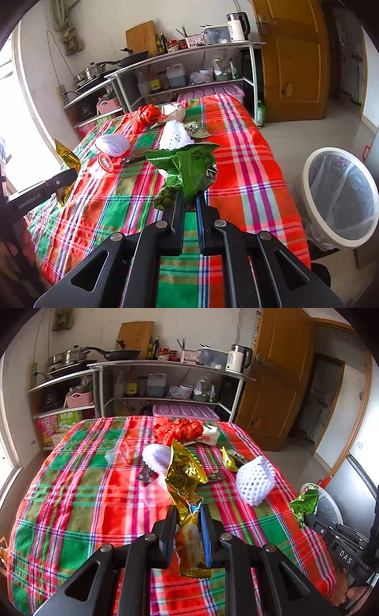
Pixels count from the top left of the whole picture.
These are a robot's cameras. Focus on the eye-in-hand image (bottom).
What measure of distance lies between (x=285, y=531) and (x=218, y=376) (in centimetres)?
144.6

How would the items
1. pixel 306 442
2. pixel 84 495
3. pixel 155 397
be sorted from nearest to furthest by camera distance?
1. pixel 84 495
2. pixel 155 397
3. pixel 306 442

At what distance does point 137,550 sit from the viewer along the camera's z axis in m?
0.06

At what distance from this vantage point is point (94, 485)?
206 mm

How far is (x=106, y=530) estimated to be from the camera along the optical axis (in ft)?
0.52

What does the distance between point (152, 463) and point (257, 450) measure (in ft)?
1.03

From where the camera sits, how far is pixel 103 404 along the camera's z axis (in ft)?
2.71

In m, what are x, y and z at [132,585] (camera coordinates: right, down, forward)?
(-0.021, 0.044, 0.041)

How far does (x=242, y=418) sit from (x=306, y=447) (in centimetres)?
202.2

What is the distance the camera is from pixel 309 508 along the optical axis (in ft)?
0.47

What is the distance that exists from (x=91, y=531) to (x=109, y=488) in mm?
76

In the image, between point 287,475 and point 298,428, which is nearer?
point 287,475

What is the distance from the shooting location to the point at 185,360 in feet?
2.83

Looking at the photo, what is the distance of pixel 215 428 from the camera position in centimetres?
35.2

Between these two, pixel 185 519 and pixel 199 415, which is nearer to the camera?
pixel 185 519

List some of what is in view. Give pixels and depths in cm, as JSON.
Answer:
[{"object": "red bag", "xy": [180, 430], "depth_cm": 30.8}, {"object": "gold wrapper", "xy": [183, 479], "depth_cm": 12.6}]

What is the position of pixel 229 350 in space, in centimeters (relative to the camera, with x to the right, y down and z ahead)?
(36.1, -103.1, 88.4)

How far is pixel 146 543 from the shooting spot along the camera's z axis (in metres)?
0.07
